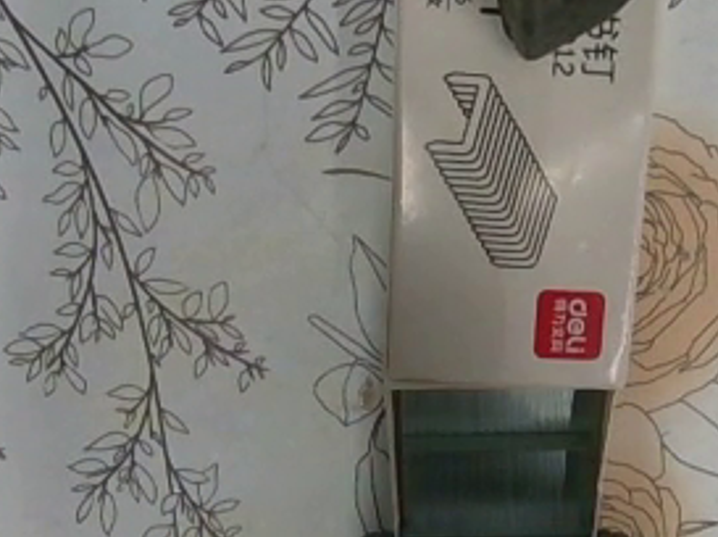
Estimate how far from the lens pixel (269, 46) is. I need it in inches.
5.6
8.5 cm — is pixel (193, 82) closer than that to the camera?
Nope.
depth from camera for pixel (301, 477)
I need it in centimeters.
14.9
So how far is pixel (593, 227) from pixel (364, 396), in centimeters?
4.2
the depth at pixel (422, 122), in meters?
0.125
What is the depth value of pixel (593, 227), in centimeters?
12.4
